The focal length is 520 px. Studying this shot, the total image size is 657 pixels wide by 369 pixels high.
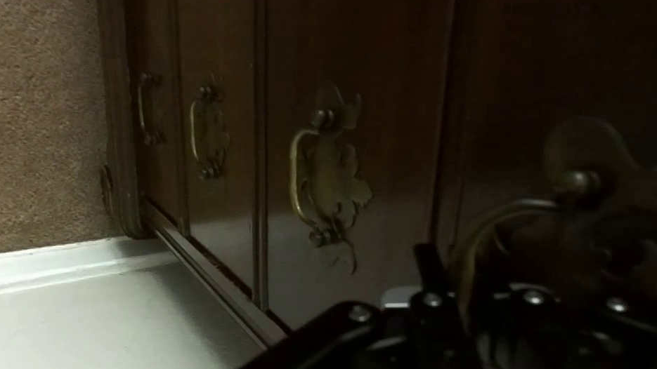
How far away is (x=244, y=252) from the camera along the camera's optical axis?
0.38 metres

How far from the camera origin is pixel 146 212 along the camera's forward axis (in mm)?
626

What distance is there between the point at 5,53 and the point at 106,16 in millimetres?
145

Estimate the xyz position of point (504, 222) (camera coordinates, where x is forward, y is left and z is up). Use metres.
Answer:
(0.161, -0.056, -0.012)

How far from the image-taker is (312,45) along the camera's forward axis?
0.27 m

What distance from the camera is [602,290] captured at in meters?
0.13

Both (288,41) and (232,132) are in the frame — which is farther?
(232,132)

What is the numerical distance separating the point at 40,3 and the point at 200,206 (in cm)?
37.6

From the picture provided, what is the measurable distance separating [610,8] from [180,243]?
0.45 meters

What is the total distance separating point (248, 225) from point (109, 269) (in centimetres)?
39.7

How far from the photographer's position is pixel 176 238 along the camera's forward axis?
1.719 feet

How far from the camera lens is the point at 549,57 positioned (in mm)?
146

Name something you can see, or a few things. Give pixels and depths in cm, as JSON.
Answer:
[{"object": "wall", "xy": [44, 357], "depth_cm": 50.1}, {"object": "drawer", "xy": [536, 63], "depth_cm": 15.0}]

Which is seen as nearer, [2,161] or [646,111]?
[646,111]

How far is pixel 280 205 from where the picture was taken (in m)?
0.32

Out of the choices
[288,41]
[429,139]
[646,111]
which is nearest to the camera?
[646,111]

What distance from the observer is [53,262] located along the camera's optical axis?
0.68 meters

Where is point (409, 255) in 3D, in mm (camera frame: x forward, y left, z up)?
(215, -34, -30)
